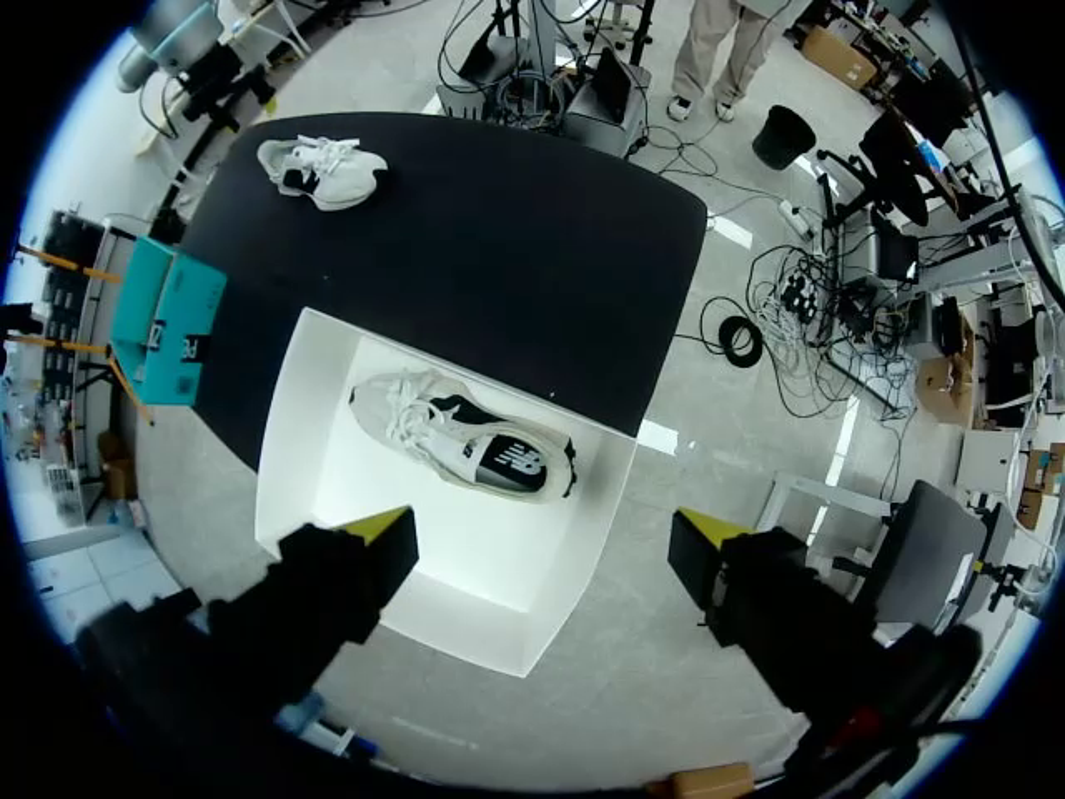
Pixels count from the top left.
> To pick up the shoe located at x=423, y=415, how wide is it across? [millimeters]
~89 mm
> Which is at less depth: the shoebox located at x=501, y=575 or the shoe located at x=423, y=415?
the shoe
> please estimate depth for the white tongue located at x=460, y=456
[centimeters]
~34.7 cm
